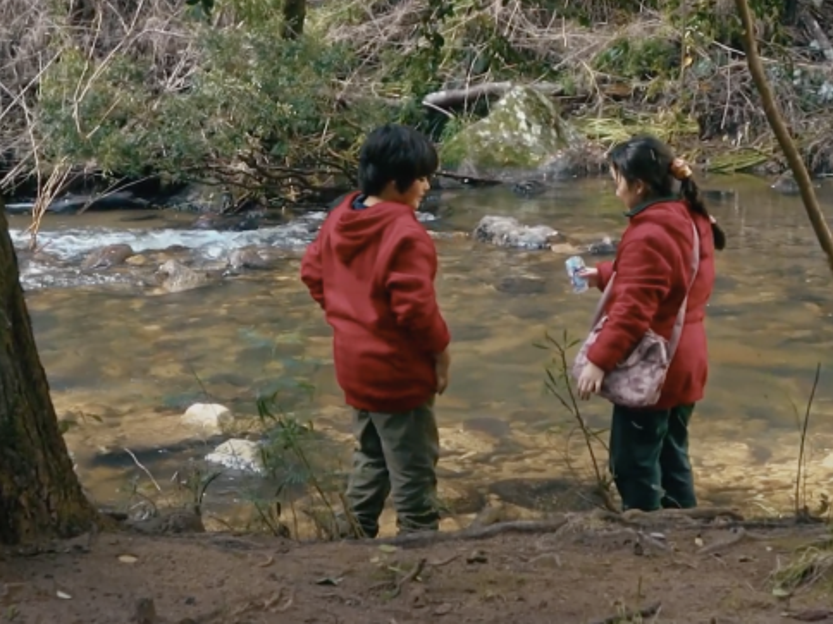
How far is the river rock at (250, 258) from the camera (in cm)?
1039.1
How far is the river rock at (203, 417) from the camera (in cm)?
630.5
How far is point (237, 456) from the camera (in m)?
5.639
